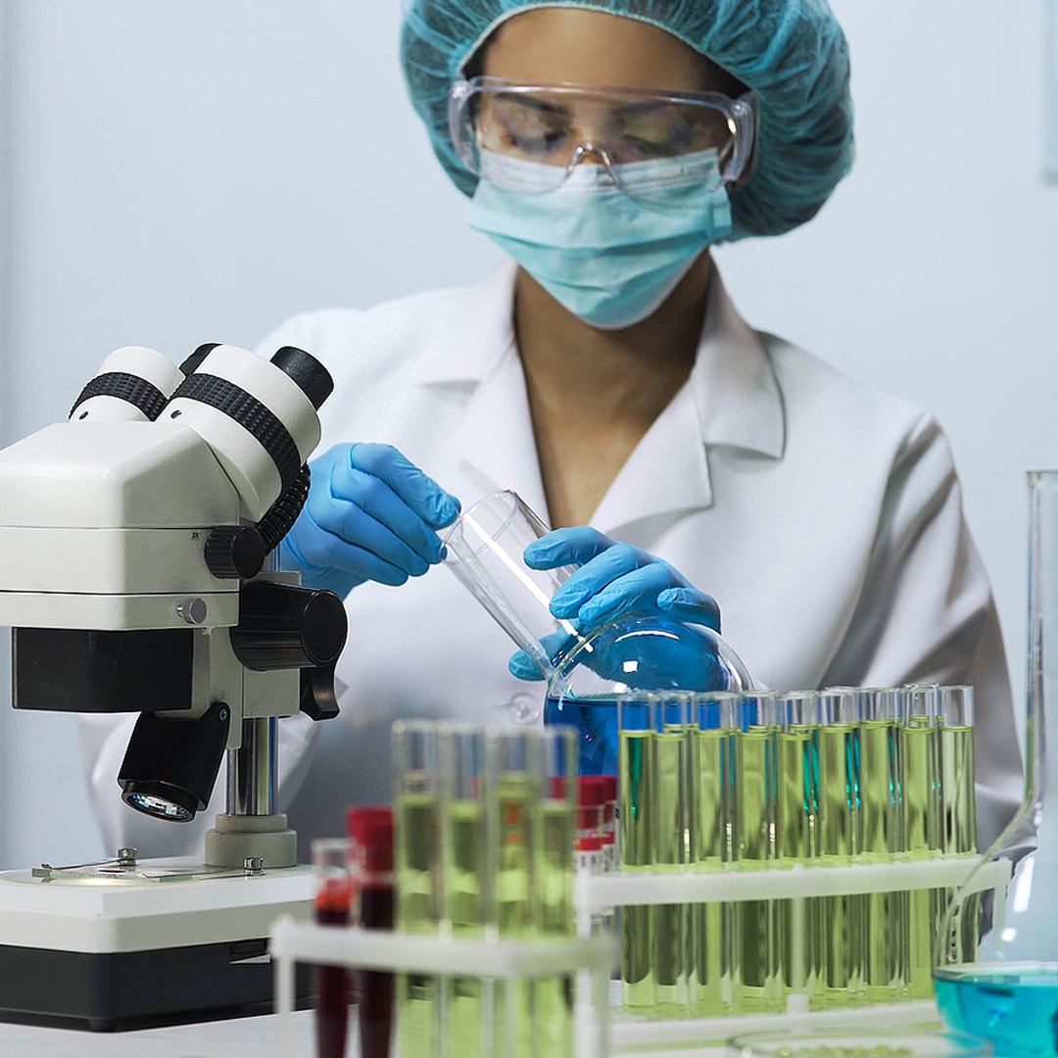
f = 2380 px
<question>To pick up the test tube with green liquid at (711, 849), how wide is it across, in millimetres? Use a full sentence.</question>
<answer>To fit around the test tube with green liquid at (711, 849), the fingers should spread 17mm.</answer>
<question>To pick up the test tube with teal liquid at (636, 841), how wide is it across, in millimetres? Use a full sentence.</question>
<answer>To fit around the test tube with teal liquid at (636, 841), the fingers should spread 13mm.</answer>
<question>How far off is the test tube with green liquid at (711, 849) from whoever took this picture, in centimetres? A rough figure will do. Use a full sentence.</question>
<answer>From the lens, the test tube with green liquid at (711, 849) is about 108cm away.</answer>
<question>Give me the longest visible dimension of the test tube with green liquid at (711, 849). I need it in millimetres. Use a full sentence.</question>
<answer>From one end to the other, the test tube with green liquid at (711, 849) is roughly 146mm.</answer>
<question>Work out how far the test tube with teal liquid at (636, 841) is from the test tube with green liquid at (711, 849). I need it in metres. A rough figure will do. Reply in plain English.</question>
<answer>Straight-line distance, the test tube with teal liquid at (636, 841) to the test tube with green liquid at (711, 849): 0.03m.</answer>
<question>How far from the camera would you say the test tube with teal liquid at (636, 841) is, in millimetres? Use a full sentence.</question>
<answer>Seen from the camera, the test tube with teal liquid at (636, 841) lies at a depth of 1075mm.</answer>
